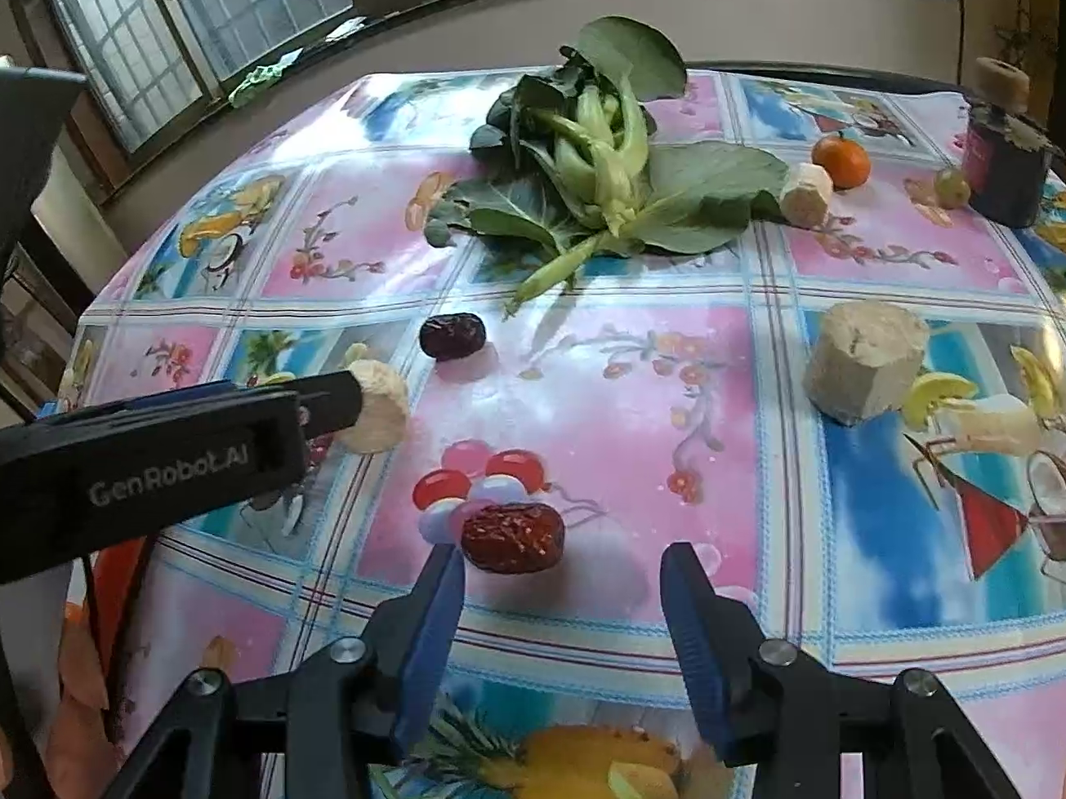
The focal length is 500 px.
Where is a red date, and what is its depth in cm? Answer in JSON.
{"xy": [504, 539], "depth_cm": 12.9}
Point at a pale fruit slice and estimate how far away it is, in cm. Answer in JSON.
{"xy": [930, 388], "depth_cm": 13.7}
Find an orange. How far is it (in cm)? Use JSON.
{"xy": [840, 156], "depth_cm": 19.8}
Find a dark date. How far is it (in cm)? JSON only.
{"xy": [449, 336], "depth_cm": 18.3}
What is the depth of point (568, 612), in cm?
12.8
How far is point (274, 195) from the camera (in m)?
0.284
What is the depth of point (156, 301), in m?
0.262
